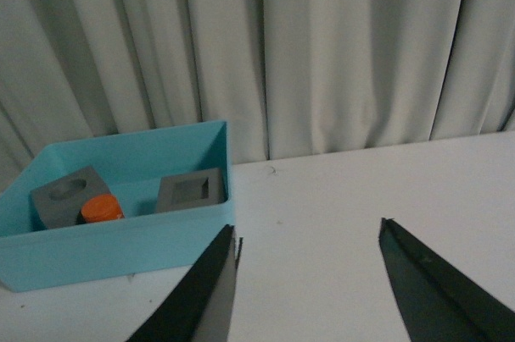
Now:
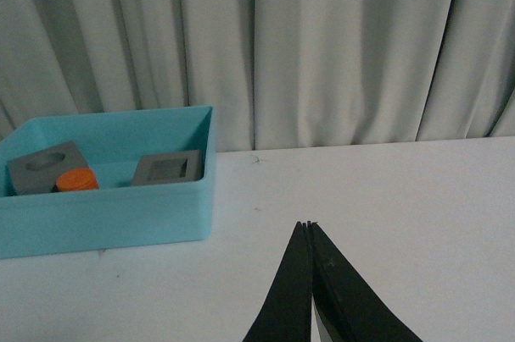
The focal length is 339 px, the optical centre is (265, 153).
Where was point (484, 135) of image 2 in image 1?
[498, 129]
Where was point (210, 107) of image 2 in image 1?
[224, 122]
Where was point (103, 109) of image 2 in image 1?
[116, 129]
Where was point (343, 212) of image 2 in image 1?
[365, 220]
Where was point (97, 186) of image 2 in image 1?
[121, 212]
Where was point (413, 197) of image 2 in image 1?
[434, 200]
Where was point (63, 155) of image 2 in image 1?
[84, 181]
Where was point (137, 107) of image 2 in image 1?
[150, 125]
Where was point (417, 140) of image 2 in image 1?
[430, 139]
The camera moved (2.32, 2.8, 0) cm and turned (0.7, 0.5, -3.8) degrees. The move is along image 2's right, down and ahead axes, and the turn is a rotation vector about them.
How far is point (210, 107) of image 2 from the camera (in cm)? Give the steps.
Match in image 1: (224, 122)
Lens distortion: small
Corrected for the turn = (224, 122) rotated by (-0.7, -0.5, 3.8) degrees = (223, 123)
Disparity in y = 123 - 107 = 16 px
Pixels from centre = 123 - 153 = -30 px
Depth = (focal length * move down - pixels from centre * move ahead) / disparity = (339 * 2.8 - (-30) * 0) / 16 = (949.2 - 0) / 16 = 949.2 / 16 = 59.3 cm
